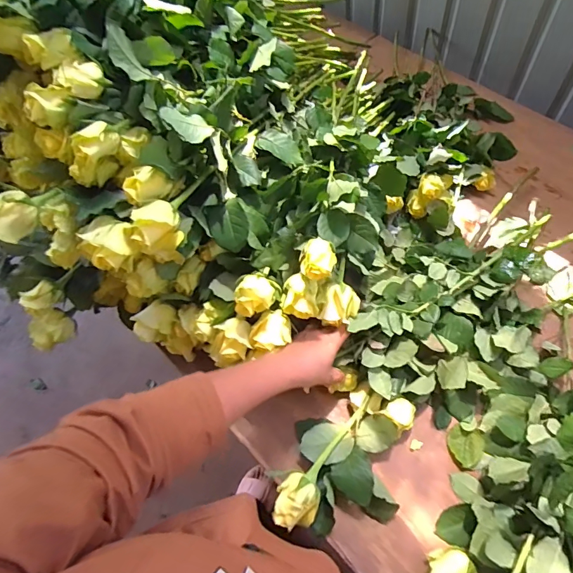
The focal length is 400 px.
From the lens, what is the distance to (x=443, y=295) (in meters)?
0.540

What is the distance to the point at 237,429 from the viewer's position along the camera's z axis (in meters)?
0.539

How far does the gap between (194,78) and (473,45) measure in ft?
2.660

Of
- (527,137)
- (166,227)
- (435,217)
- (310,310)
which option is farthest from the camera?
(527,137)

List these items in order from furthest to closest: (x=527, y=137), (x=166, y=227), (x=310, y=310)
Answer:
(x=527, y=137) → (x=310, y=310) → (x=166, y=227)

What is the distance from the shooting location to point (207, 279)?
1.736 feet

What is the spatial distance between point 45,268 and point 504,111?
3.001ft

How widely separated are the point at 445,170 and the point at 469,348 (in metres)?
0.296

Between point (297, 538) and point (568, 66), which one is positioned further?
point (568, 66)

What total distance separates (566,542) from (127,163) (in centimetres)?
60.3

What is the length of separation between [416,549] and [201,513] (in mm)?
248

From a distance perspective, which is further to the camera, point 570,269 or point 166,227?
point 570,269

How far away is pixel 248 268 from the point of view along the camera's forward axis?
0.523 meters

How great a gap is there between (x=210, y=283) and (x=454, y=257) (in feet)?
1.146

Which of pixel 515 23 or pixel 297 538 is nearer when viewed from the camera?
pixel 297 538

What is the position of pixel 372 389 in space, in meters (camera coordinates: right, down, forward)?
(0.111, 0.131, 0.519)

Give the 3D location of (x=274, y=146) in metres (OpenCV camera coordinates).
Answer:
(-0.015, -0.196, 0.549)

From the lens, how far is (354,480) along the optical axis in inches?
18.78

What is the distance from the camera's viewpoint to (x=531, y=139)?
797 mm

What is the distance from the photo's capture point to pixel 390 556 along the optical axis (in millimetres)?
469

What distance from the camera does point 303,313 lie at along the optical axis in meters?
0.469

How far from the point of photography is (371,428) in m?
0.514

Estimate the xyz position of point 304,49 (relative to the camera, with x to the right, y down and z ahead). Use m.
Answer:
(0.034, -0.440, 0.716)
